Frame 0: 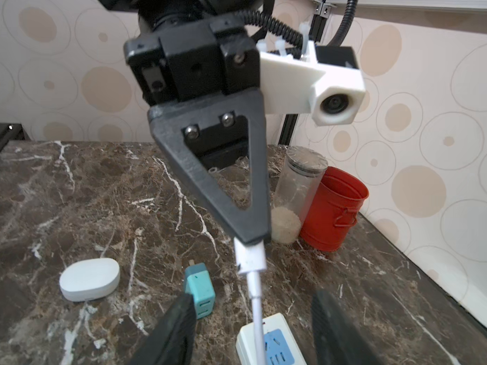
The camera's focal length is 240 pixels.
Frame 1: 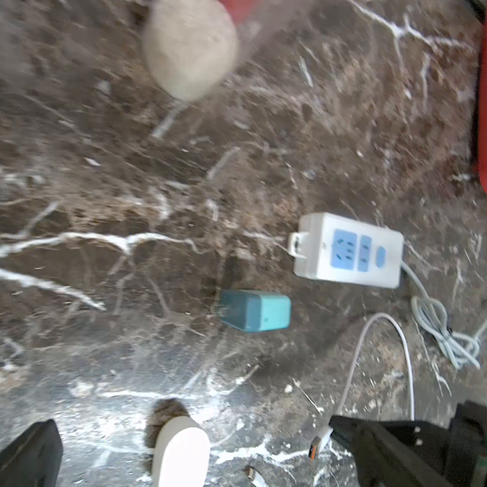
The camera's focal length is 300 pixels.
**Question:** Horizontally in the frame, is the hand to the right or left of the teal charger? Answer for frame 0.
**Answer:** right

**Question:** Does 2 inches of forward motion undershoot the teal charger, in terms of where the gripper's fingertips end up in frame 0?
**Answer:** yes

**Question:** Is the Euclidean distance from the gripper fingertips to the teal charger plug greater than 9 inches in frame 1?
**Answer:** no

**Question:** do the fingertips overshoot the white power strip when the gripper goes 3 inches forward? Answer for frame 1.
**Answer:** no

